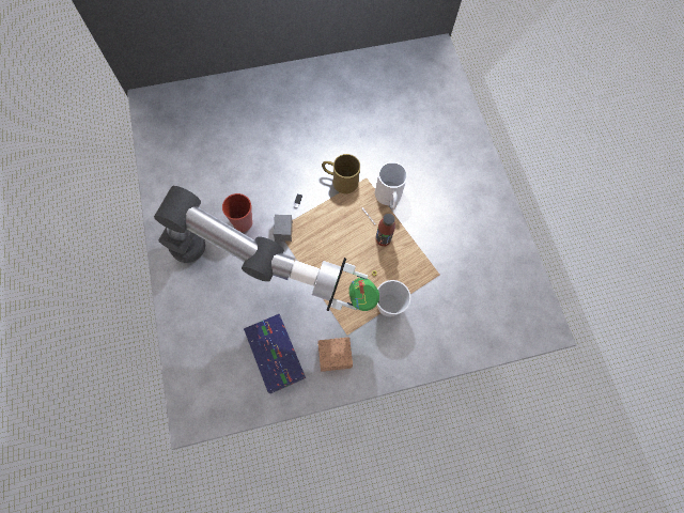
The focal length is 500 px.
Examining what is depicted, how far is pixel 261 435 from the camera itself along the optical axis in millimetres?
1896

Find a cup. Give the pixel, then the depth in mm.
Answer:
[393, 297], 1343 mm

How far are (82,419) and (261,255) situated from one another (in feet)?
4.235

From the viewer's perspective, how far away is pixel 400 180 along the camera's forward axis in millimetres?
1428

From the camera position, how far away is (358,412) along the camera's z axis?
1936 mm

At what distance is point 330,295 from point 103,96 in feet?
6.321

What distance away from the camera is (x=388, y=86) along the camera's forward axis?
159.4 centimetres

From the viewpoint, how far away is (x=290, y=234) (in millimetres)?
1351

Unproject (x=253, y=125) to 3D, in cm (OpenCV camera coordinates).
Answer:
(-27.2, -40.3, 152.7)

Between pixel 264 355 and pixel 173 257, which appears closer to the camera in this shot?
pixel 264 355

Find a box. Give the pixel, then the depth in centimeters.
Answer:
(282, 228), 135.7 centimeters

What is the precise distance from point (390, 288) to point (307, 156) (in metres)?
0.486

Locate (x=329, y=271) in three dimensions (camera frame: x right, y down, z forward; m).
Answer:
(-0.028, 0.035, 1.113)

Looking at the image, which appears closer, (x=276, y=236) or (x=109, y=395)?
(x=276, y=236)

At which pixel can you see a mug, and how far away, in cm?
[393, 179], 144.8 cm

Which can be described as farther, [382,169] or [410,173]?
[410,173]

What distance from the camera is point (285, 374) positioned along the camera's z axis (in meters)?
1.210

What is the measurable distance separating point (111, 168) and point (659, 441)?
2.579 metres

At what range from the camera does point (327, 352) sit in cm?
123.0

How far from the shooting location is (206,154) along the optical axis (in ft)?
4.878
